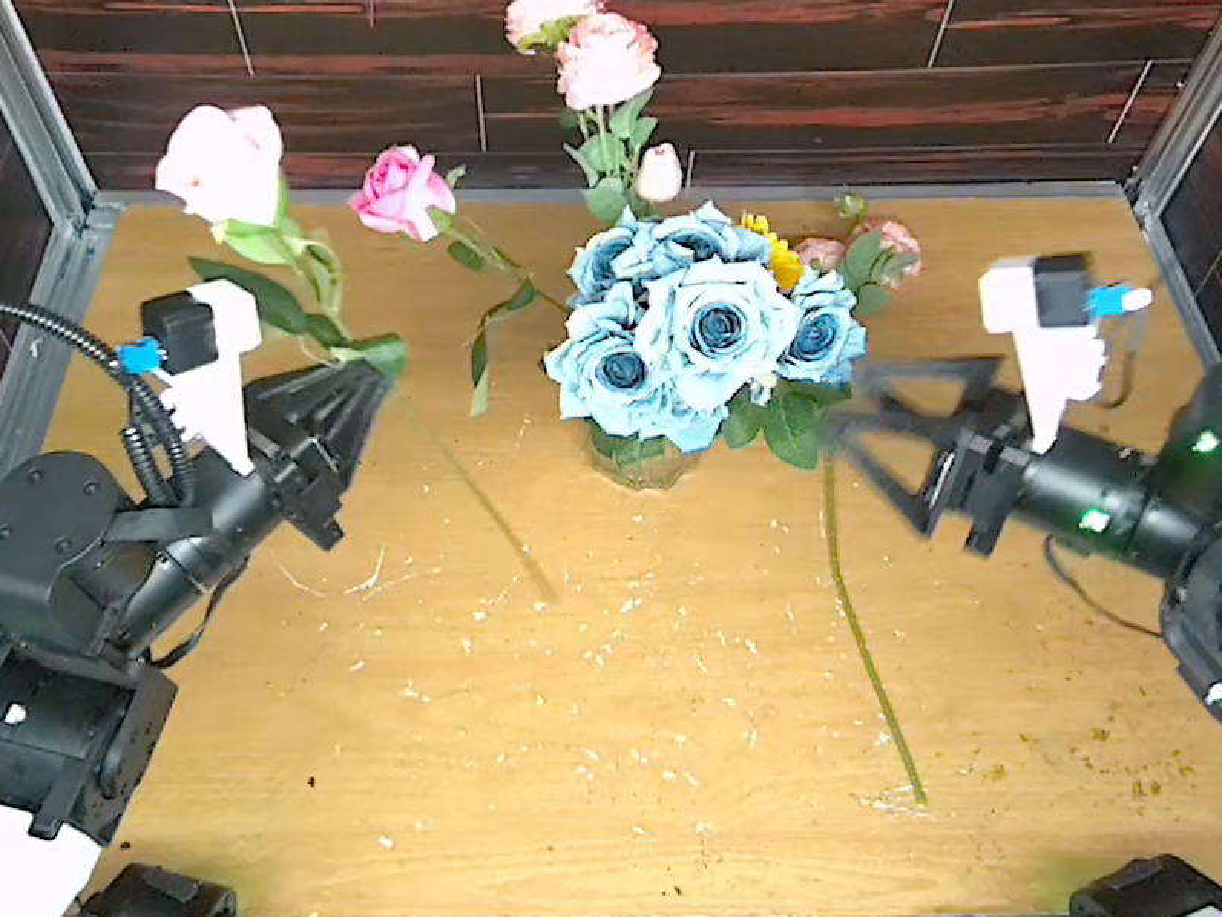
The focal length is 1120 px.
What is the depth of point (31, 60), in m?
1.117
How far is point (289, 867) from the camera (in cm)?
81.7
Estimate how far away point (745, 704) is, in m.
0.881
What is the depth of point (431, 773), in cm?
85.3
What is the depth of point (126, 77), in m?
1.135
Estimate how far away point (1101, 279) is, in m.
0.544
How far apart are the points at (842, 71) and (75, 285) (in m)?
0.820
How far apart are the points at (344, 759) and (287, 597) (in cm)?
14.5
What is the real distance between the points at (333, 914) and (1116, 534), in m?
0.589
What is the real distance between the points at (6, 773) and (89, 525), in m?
0.119
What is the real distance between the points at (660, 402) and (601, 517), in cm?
34.9
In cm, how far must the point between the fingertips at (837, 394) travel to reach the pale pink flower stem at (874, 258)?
49.8
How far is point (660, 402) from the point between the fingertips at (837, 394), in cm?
10.4
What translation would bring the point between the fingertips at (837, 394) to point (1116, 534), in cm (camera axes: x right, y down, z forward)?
11.5, 6.1, -7.8
